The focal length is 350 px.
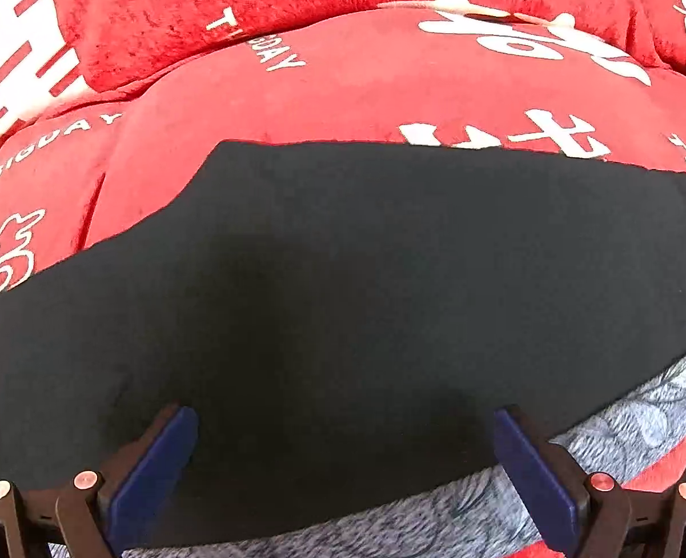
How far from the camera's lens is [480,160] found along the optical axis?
156 millimetres

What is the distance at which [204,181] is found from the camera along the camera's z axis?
0.159 meters

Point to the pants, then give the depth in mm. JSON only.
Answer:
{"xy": [339, 302], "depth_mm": 134}

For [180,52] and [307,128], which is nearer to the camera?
[307,128]

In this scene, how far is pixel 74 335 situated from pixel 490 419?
19.1cm

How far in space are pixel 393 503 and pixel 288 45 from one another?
0.380m

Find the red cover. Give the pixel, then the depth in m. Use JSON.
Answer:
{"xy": [396, 84], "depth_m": 0.241}

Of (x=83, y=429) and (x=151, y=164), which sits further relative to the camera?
(x=151, y=164)

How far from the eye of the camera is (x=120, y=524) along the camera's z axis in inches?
2.08

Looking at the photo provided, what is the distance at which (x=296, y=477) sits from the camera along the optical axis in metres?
0.112

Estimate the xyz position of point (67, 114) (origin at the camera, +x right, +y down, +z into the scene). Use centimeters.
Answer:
(-33.6, -21.0, 30.0)

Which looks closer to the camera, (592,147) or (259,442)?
(259,442)

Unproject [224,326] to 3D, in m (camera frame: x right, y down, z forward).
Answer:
(-0.048, 0.018, 0.135)

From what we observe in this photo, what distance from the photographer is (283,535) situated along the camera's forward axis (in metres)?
0.103

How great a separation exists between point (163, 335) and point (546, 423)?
163mm

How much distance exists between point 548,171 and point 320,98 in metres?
0.164

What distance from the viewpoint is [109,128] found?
30.7 centimetres

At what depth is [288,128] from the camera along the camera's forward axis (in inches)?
8.52

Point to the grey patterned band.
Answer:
(339, 553)

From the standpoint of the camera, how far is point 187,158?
215mm
